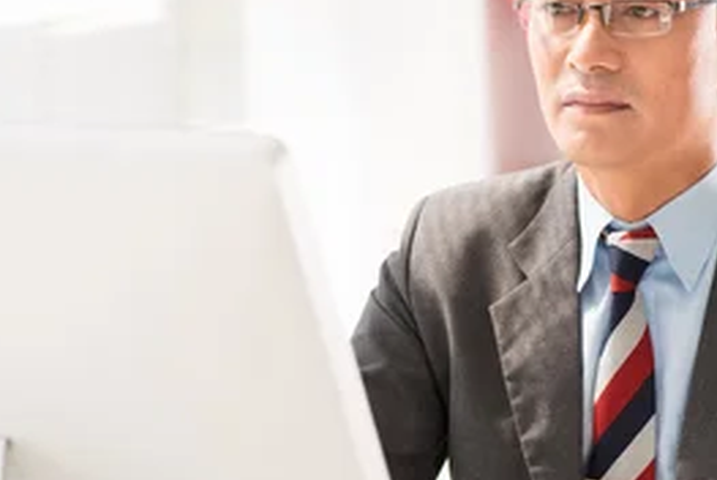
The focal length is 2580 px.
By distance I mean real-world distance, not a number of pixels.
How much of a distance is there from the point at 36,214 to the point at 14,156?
4 centimetres

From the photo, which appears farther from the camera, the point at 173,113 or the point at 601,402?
the point at 173,113

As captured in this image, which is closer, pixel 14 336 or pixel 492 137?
pixel 14 336

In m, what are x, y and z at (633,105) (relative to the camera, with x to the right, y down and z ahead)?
(0.23, -0.11, 2.16)

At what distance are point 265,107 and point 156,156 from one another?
8.47ft

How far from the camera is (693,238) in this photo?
7.17ft

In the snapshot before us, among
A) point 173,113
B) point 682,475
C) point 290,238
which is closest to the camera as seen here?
point 290,238

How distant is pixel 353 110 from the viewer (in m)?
3.95

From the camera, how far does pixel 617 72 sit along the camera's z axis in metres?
2.16

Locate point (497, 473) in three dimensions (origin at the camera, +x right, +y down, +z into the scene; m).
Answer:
(0.12, 0.20, 2.22)

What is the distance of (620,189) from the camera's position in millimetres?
2184

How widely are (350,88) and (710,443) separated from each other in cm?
190

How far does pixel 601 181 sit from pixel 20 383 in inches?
31.6

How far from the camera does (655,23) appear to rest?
85.9 inches

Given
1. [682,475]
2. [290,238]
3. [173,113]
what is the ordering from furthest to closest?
[173,113] > [682,475] > [290,238]

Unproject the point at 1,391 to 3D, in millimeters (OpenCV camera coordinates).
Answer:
(-211, 89, 1527)

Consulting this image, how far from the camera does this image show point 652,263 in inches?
86.3

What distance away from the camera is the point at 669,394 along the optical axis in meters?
2.16

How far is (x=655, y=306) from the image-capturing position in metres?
2.19

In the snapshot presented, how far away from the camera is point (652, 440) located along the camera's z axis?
2162 mm

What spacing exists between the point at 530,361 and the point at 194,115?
1625 millimetres

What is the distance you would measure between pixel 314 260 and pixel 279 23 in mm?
2573
